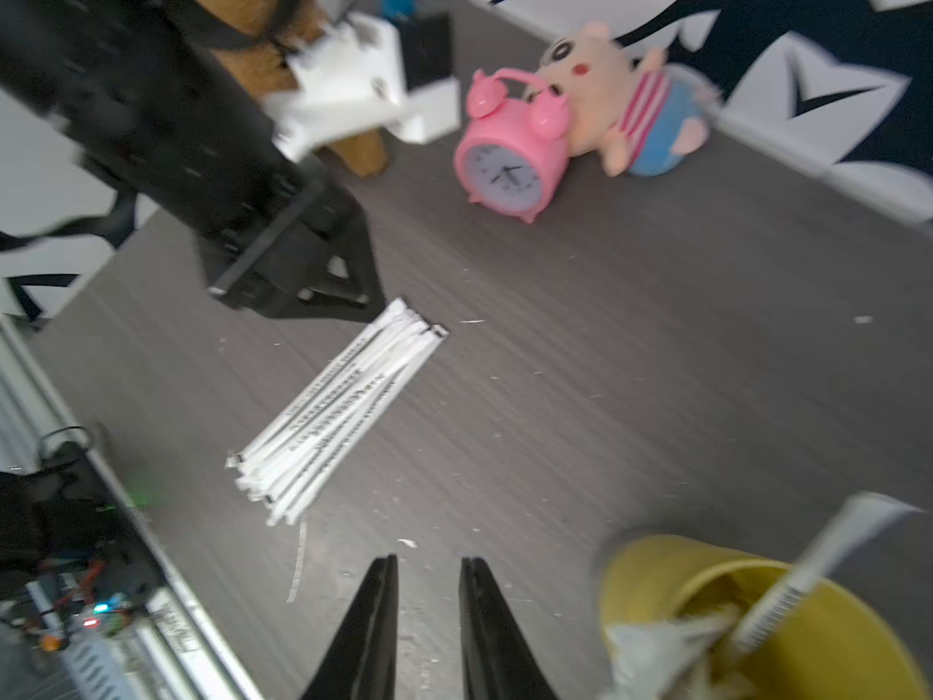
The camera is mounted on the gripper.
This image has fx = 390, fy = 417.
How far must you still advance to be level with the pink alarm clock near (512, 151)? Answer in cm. 32.5
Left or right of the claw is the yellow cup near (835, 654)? right
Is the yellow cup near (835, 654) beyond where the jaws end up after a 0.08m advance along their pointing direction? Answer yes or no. no
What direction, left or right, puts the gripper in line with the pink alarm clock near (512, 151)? right
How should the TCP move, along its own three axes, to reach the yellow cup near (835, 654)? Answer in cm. 21.1 to the right, then 13.8 down, then 5.8 forward
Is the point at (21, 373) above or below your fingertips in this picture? above
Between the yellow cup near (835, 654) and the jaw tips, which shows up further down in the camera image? the yellow cup near (835, 654)
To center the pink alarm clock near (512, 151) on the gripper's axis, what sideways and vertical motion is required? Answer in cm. 6.5 to the right, then 8.1 up
